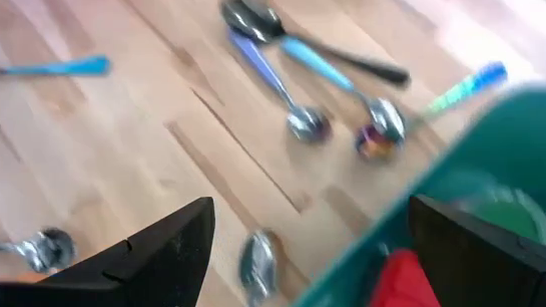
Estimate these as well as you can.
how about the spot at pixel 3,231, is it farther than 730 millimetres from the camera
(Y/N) N
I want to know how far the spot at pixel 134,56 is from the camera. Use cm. Roughly 35.8 centimetres
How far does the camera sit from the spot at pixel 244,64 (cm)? Roughly 34.0 centimetres
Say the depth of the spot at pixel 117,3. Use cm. Roughly 38.1 centimetres
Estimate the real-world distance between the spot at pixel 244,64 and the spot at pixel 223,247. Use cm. Roughly 18.2 centimetres
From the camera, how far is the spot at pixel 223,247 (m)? Roughly 0.290 metres
